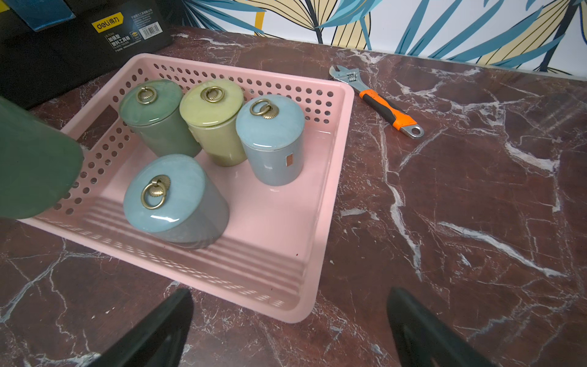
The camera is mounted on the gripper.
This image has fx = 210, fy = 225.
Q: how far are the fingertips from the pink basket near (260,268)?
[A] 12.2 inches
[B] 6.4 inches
B
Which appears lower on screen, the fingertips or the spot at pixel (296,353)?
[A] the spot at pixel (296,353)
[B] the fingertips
A
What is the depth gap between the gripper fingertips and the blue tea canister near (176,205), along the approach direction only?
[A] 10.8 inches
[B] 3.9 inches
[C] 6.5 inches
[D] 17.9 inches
B
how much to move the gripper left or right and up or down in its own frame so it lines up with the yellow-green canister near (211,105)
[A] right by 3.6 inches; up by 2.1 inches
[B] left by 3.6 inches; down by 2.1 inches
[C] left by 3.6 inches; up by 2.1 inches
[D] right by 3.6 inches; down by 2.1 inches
C
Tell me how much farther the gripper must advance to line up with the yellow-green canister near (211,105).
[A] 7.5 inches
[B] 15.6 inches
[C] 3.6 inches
A
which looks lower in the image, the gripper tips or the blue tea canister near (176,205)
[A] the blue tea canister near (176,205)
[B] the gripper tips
B
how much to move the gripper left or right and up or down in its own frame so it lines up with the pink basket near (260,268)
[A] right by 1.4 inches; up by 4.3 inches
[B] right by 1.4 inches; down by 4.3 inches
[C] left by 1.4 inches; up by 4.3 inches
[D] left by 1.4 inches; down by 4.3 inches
D
